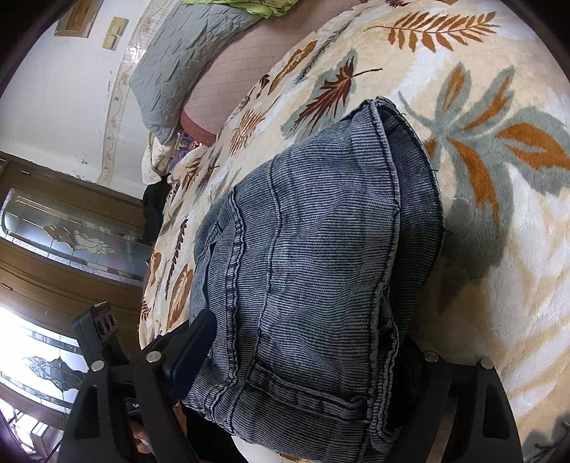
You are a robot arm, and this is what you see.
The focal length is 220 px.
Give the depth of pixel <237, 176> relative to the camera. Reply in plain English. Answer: Approximately 13.0in.
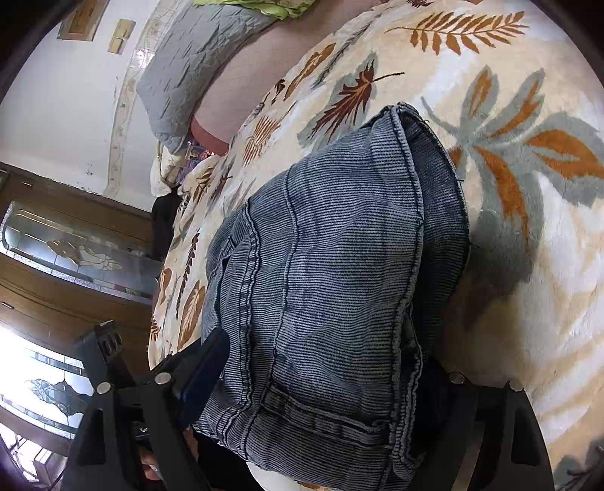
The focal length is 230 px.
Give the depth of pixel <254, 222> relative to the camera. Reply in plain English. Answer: Approximately 6.0in.
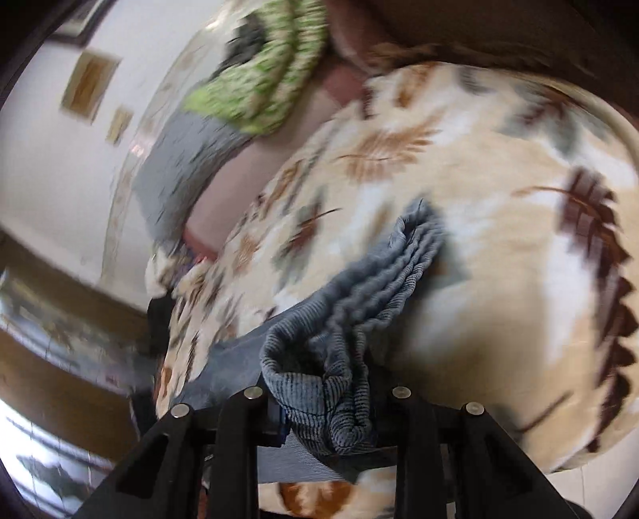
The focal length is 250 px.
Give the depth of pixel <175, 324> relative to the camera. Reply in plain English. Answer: Approximately 34.9in.
